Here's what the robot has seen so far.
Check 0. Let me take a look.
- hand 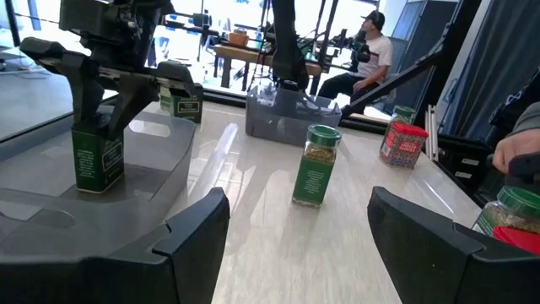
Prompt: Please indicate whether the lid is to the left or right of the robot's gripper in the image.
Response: right

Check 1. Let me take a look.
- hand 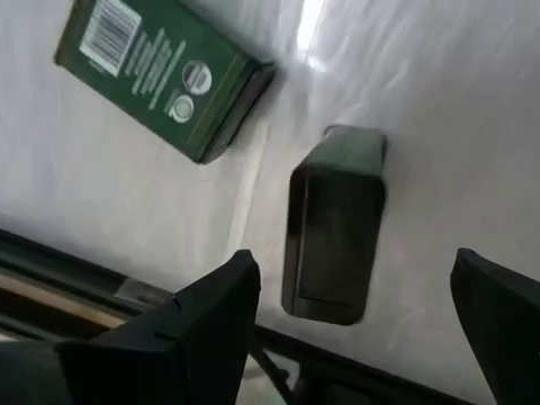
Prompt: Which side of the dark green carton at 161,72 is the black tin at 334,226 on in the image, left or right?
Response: right

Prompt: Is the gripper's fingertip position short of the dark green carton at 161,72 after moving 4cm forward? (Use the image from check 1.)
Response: Yes.

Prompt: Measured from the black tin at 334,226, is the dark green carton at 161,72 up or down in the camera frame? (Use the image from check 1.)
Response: up

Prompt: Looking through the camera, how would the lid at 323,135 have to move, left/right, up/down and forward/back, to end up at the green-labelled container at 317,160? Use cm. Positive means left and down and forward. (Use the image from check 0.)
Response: (0.5, 3.5, 1.6)

